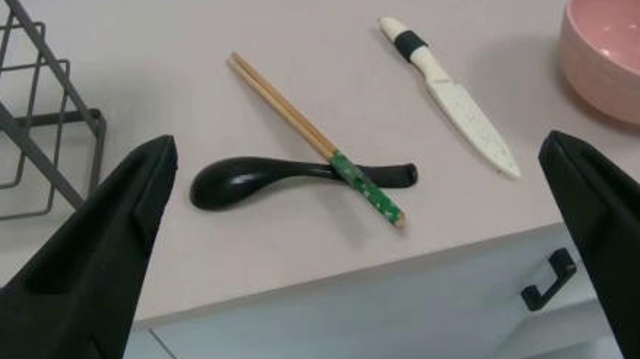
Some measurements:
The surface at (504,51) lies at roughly forty-five centimetres from the camera.
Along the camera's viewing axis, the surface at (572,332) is ninety-two centimetres out.
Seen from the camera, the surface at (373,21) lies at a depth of forty-nine centimetres.
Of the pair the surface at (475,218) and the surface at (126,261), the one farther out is the surface at (475,218).
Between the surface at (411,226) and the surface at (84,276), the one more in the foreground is the surface at (84,276).
